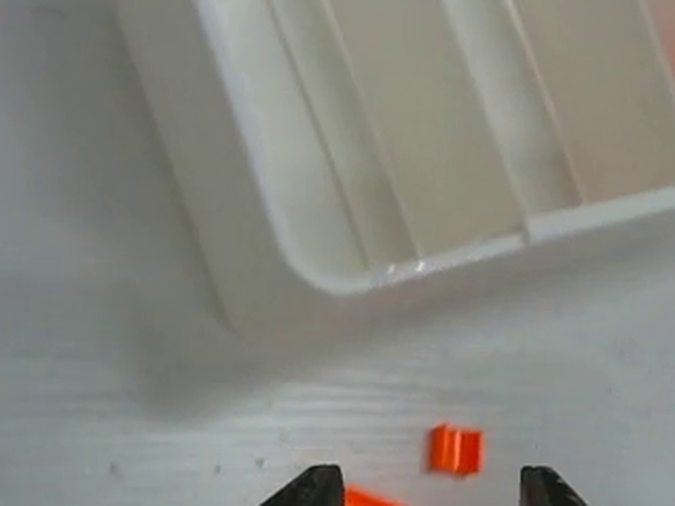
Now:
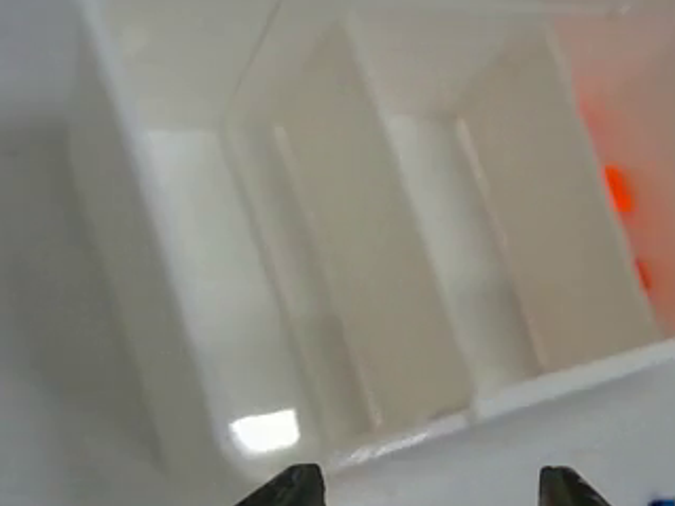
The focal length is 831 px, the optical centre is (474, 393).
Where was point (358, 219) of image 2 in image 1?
[405, 71]
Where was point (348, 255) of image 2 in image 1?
[395, 112]
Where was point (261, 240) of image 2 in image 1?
[309, 102]
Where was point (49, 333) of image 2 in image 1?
[109, 189]
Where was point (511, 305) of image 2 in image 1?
[560, 172]
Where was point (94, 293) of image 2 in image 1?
[149, 151]
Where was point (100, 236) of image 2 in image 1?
[152, 91]
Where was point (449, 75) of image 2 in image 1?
out of view
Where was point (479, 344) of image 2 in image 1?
[529, 209]
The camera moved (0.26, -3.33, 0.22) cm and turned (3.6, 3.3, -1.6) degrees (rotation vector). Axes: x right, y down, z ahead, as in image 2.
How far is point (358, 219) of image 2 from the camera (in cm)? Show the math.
Match in image 1: (405, 71)
Lens distortion: small
With the camera's turn undone = (405, 71) rotated by (-3.6, -3.3, 1.6) degrees = (367, 126)
Shift in y = 126 - 219 = -93 px
Pixels from centre = 126 - 393 = -267 px
Depth = (focal length × move down - pixels from centre × move ahead) / shift = (831 × (-3.33) - (-267) × 0.22) / (-93) = (-2767.23 - (-58.74)) / (-93) = -2708.49 / (-93) = 29.1 cm
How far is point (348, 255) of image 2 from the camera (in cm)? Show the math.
Match in image 1: (395, 112)
Lens distortion: small
With the camera's turn undone = (395, 112) rotated by (-3.6, -3.3, 1.6) degrees = (355, 165)
Shift in y = 165 - 255 = -90 px
Pixels from centre = 165 - 393 = -228 px
Depth = (focal length × move down - pixels from centre × move ahead) / shift = (831 × (-3.33) - (-228) × 0.22) / (-90) = (-2767.23 - (-50.16)) / (-90) = -2717.07 / (-90) = 30.2 cm
